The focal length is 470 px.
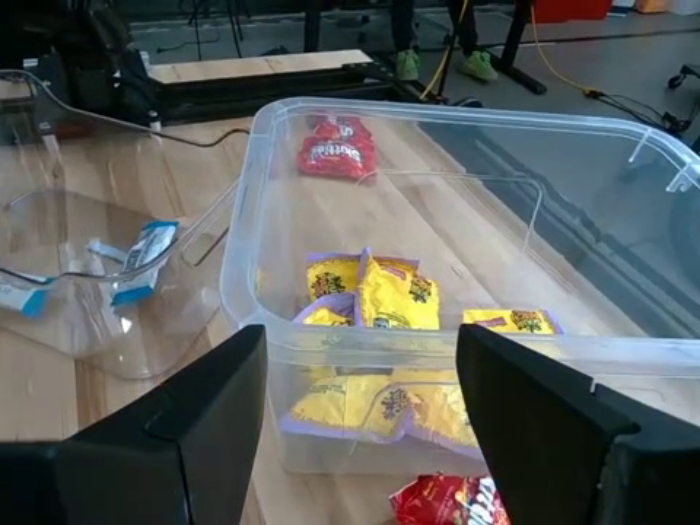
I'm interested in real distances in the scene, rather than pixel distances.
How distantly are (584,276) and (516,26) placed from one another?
10.618 ft

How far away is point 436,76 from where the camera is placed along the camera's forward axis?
2.696m

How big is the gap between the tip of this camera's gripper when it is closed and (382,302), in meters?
0.208

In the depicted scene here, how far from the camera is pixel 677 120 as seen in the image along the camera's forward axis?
2.803 metres

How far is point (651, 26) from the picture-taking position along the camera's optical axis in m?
4.285

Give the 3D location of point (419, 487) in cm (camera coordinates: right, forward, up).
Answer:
(3.7, 25.4, -12.0)

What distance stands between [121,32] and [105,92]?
0.210 ft

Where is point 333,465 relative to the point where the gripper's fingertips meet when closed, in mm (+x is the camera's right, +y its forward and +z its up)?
(-14, 160, -98)

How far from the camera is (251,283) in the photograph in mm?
170

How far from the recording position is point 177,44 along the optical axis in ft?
9.916

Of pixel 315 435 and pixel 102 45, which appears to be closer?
pixel 315 435

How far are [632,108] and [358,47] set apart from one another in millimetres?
1716

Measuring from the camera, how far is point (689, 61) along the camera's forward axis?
3603mm

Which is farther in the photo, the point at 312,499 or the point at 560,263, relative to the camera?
the point at 560,263

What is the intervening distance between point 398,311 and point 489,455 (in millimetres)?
231

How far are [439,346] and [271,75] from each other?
0.561m

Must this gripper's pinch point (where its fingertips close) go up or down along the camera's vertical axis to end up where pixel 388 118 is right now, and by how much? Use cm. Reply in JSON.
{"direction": "up", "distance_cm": 10.6}

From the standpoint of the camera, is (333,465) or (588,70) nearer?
(333,465)

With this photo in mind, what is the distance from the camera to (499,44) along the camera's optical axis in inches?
134.66

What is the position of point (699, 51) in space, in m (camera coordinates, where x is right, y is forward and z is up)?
(2.716, 3.799, 1.643)

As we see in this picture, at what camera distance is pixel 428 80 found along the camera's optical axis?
284.6 centimetres

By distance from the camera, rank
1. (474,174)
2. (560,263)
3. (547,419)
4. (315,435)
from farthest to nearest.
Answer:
(560,263)
(474,174)
(315,435)
(547,419)

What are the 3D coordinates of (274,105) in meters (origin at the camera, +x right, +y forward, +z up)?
(-0.045, 0.278, 0.093)

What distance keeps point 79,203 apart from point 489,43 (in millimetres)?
3588

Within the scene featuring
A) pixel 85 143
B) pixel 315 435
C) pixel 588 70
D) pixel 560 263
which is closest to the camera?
pixel 315 435

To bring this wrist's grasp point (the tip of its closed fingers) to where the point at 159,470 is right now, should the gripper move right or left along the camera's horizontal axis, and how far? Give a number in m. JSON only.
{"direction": "left", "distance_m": 0.026}

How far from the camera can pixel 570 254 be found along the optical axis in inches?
16.86
